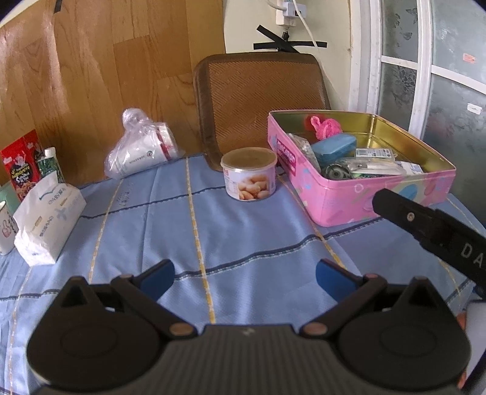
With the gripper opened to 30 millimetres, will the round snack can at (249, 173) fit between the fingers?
no

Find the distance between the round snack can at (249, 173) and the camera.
305 millimetres

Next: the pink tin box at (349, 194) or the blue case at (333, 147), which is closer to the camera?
the pink tin box

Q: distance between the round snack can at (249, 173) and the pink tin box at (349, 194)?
135 millimetres

